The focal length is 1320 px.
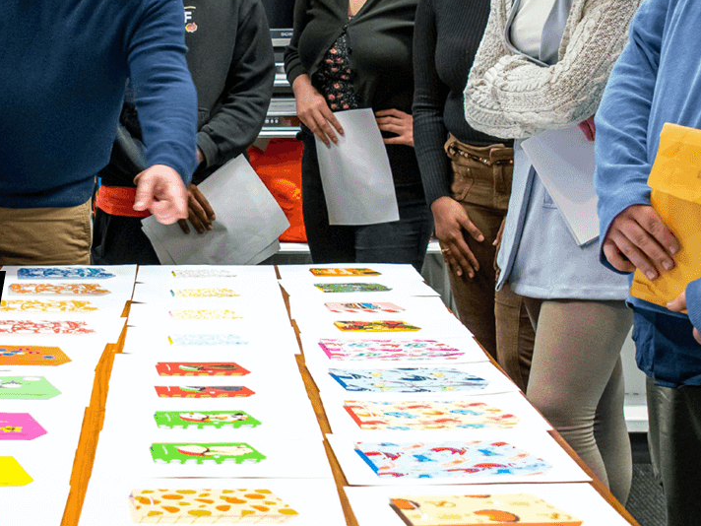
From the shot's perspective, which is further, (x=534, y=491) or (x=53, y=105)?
(x=53, y=105)

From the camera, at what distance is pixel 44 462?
4.03 feet

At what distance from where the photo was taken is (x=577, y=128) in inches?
78.7

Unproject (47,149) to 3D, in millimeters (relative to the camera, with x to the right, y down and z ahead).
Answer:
(-528, -198, 2248)

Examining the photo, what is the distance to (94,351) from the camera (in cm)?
165

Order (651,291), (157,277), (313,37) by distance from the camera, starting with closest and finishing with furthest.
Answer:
(651,291) → (157,277) → (313,37)

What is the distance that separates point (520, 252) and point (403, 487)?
91 centimetres

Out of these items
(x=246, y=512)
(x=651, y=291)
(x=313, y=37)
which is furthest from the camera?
(x=313, y=37)

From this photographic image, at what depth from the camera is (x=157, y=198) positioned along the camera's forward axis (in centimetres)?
206

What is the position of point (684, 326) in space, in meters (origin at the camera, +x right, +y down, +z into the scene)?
(0.37, 0.07, 1.58)

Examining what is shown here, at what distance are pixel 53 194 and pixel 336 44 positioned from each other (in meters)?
0.92

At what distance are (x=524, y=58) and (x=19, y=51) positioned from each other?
0.84m

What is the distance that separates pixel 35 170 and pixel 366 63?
0.93 m

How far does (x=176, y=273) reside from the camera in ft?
7.29

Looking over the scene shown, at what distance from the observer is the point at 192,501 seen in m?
1.15

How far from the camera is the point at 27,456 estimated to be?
1239mm

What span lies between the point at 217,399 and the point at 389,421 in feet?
0.64

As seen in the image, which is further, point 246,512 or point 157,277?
point 157,277

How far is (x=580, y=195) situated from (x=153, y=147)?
0.72 metres

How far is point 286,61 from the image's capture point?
3.23 m

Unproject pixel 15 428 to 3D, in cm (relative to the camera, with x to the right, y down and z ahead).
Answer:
(-34, 17, 131)

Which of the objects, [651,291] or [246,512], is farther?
[651,291]

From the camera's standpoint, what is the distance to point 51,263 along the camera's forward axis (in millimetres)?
2346
